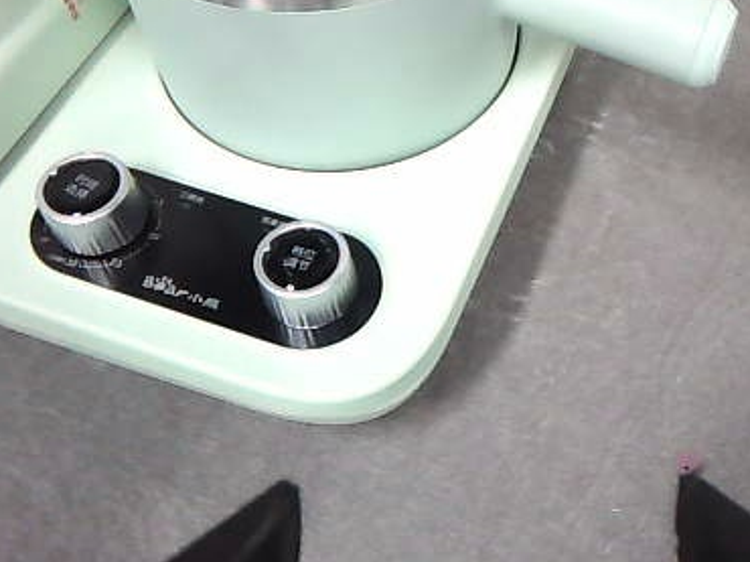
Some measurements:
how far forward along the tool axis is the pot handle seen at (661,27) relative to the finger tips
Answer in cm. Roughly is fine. 22 cm
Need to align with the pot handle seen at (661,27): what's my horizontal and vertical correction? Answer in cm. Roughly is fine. 6 cm to the right, then 4 cm up
